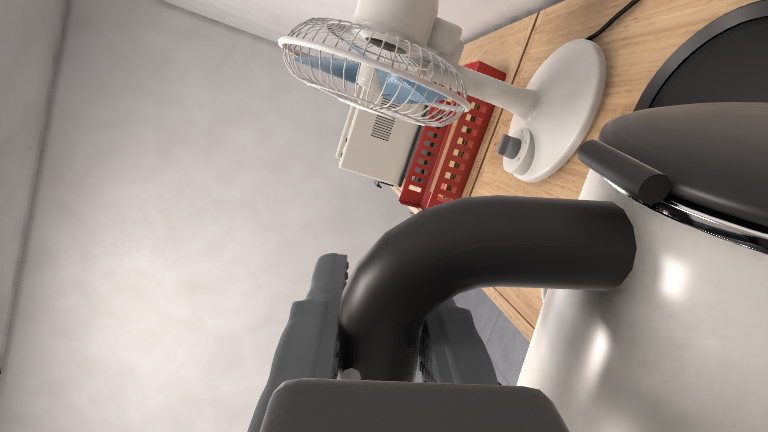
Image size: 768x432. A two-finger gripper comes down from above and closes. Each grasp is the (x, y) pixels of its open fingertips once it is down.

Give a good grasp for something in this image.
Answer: [[571, 137], [708, 212]]

